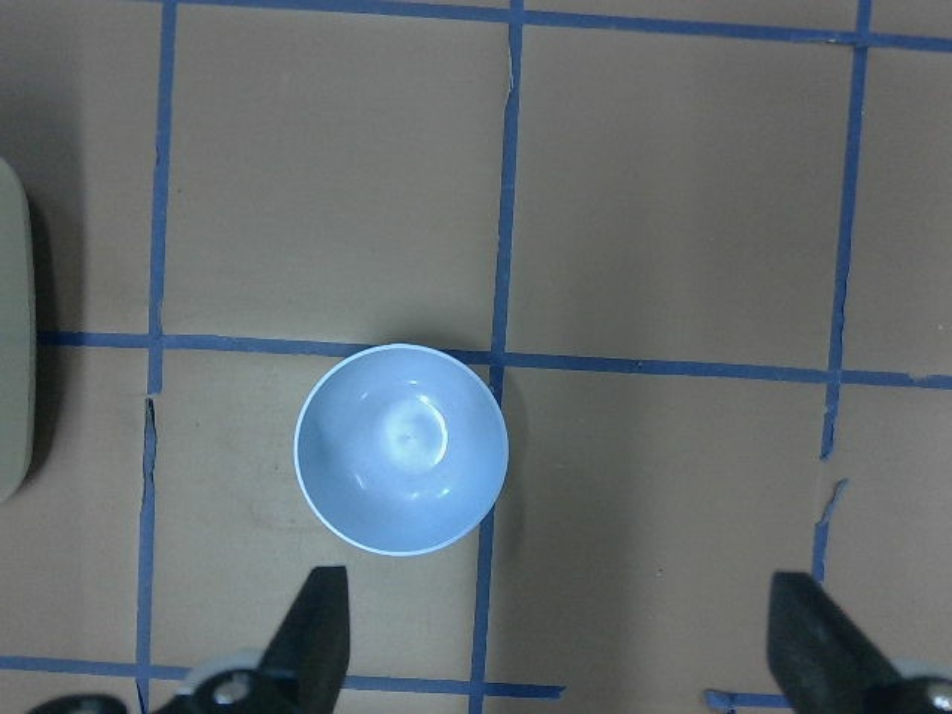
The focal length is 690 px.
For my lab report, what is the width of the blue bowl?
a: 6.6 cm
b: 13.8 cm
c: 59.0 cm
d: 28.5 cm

b: 13.8 cm

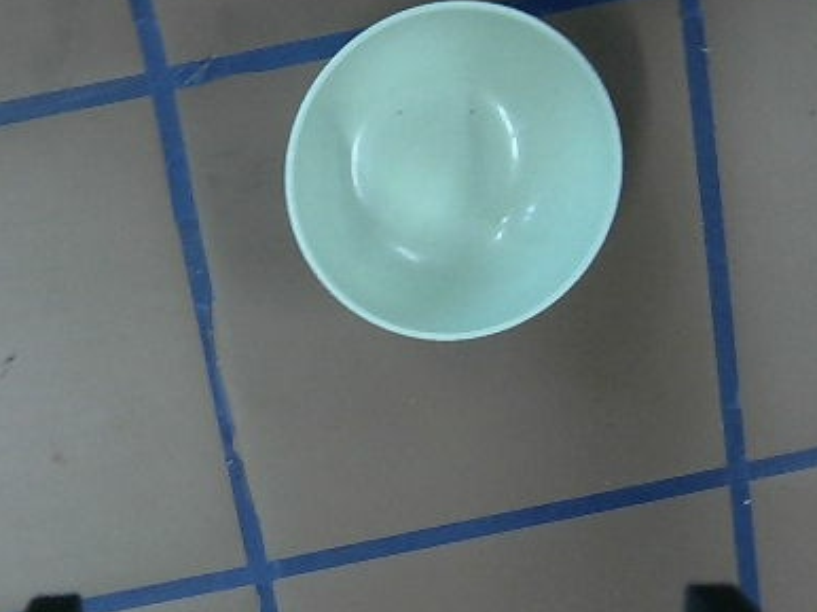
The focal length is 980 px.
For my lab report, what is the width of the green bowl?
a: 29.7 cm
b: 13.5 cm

b: 13.5 cm

